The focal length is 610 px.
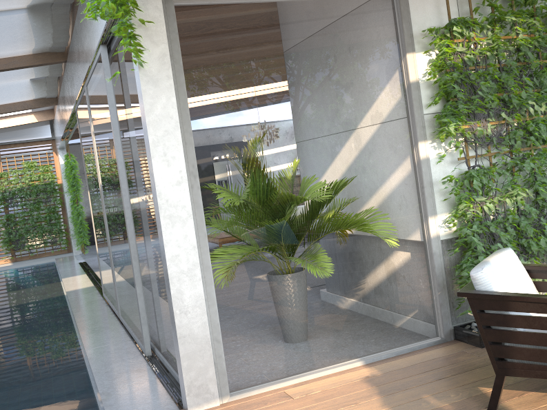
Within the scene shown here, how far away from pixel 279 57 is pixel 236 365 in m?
2.06

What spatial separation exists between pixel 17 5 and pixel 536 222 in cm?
560

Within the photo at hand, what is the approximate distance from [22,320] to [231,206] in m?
5.37

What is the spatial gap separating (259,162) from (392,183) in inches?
40.5

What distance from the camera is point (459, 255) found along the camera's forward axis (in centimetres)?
471

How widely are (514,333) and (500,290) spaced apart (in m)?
0.23

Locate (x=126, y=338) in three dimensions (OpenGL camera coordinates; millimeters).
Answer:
(-1461, -1329, -6094)

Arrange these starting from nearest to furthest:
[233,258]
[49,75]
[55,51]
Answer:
[233,258]
[55,51]
[49,75]

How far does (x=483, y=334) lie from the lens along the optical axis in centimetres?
328

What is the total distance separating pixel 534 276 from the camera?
383cm

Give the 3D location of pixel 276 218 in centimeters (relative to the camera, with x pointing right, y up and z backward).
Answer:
(2, -9, -411)

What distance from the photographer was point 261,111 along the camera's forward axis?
13.3 ft

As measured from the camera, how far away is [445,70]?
4426mm

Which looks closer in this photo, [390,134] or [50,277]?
[390,134]

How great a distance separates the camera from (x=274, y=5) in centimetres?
410

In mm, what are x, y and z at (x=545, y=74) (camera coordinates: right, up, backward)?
(2063, 996, -4658)

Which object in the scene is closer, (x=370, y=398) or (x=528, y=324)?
(x=528, y=324)

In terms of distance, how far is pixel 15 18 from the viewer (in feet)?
22.9

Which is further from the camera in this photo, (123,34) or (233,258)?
(233,258)

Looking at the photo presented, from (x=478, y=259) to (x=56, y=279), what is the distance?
9328 mm

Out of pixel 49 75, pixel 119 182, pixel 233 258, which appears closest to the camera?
pixel 233 258

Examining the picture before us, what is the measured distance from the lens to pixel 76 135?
17315 millimetres

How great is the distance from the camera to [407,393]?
146 inches
